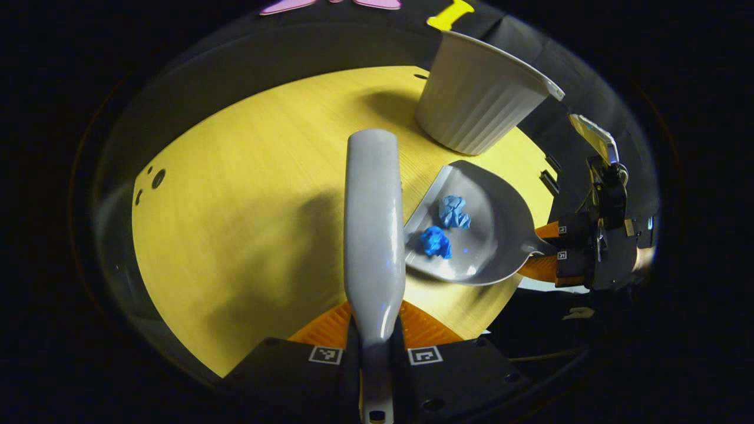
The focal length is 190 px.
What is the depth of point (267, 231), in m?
0.20
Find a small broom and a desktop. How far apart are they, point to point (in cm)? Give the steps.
Small broom: at (373, 224), depth ~ 9.9 cm
Desktop: at (247, 212), depth ~ 20.3 cm
Offset in the image plane ~ 16.5 cm
Depth offset = 20.3 - 9.9 = 10.4 cm
Total distance = sqrt(offset in the image plane**2 + depth offset**2) = sqrt(16.5**2 + 10.4**2) = 19.5 cm
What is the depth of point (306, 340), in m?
0.07
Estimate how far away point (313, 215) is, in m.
0.22
